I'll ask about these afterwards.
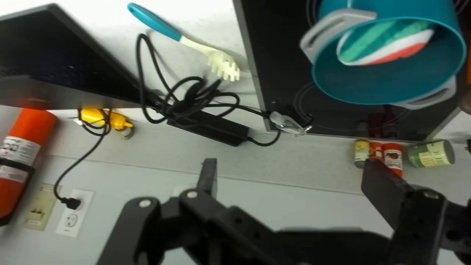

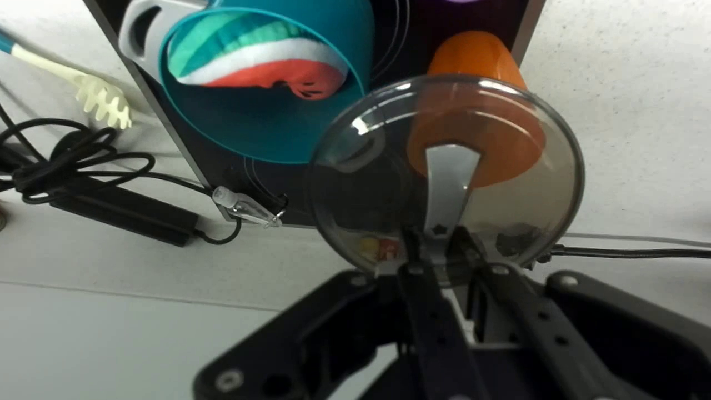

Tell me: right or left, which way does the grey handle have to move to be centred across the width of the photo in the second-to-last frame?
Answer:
left
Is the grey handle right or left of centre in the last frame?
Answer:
left
